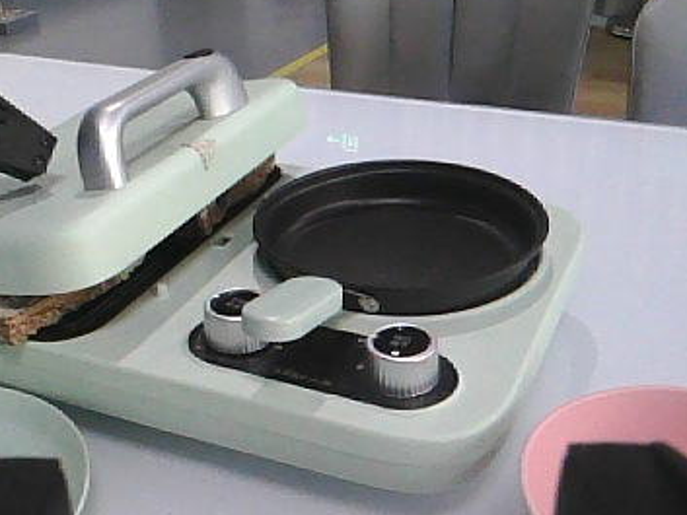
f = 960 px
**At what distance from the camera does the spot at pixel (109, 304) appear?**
20 in

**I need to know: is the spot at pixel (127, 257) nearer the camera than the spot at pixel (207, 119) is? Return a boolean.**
True

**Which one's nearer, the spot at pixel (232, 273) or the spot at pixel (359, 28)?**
The spot at pixel (232, 273)

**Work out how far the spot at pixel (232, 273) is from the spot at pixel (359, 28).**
52 in

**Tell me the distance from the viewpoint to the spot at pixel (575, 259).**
21 in

